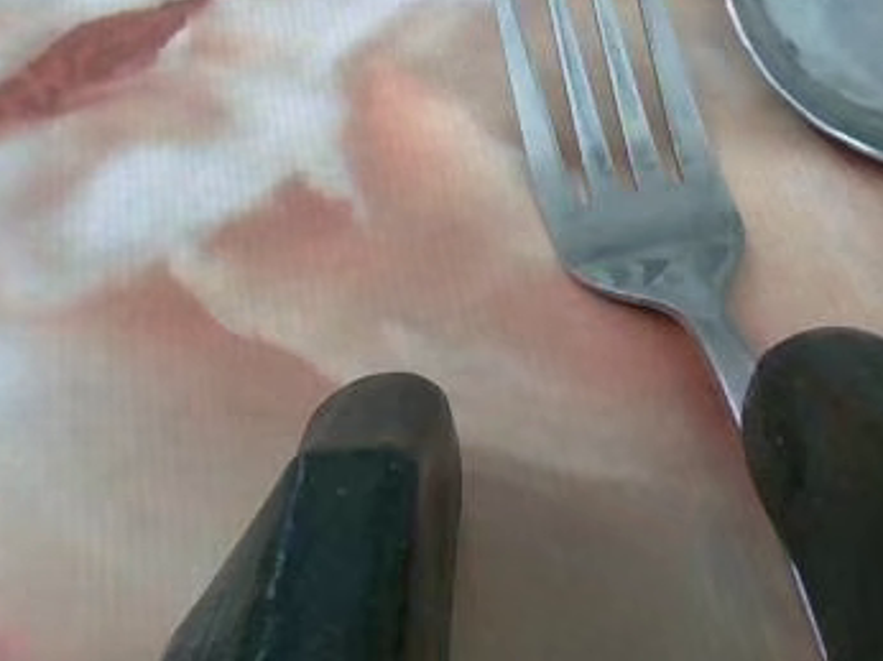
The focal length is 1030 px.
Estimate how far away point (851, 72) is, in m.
0.12
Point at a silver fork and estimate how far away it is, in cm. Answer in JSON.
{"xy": [654, 241], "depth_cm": 12.0}
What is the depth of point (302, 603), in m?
0.06
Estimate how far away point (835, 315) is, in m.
0.12
